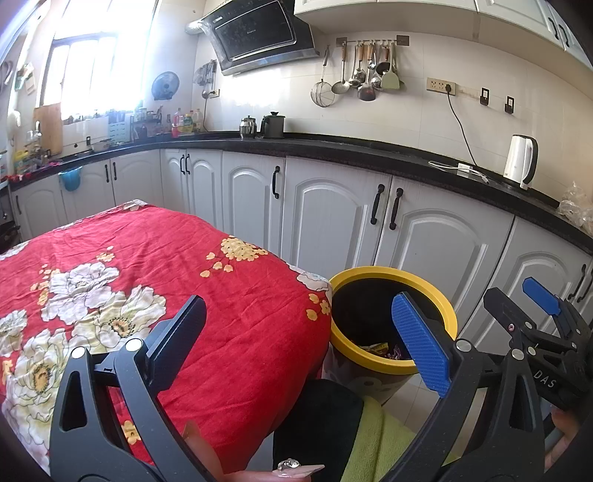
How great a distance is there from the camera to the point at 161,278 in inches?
12.35

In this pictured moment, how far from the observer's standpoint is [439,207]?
0.544 metres

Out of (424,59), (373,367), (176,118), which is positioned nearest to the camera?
(373,367)

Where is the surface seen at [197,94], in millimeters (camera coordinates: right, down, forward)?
(-991, -1417, 1813)

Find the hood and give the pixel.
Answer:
(256, 33)

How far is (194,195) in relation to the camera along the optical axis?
1.291m

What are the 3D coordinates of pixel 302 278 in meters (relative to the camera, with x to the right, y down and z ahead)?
(0.010, 0.066, 0.355)

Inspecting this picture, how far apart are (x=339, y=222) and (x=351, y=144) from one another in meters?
0.645

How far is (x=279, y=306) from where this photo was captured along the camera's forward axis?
29.3 cm

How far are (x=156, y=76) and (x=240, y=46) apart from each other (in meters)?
0.997

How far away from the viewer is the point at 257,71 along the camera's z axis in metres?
1.369

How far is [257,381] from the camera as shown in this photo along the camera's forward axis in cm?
19.2

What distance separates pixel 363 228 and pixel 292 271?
42.1cm

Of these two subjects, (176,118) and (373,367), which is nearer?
(373,367)

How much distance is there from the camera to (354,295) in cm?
49.2

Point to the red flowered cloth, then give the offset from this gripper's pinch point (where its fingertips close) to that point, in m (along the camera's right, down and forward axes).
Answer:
(155,281), offset (-0.220, 0.036, 0.174)

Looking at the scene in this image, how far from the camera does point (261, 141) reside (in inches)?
32.69

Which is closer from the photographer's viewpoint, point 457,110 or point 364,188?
point 364,188

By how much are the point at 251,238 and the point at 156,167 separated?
3.521 ft
